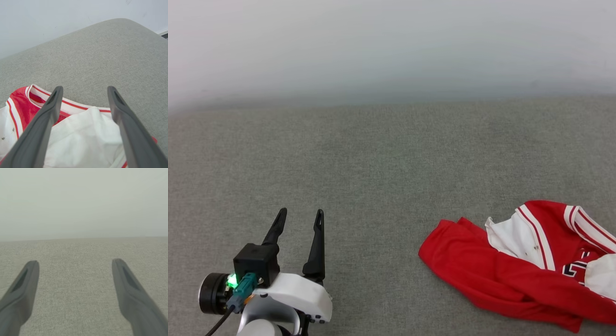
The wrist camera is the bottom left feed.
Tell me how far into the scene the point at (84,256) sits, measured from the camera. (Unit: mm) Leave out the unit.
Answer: 370
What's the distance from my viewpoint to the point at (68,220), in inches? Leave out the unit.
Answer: 23.2
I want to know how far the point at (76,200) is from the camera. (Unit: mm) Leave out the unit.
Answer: 559
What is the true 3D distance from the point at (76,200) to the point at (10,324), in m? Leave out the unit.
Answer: 0.523
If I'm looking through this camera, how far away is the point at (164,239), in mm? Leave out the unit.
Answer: 458
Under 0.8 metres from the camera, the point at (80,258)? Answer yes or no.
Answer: yes
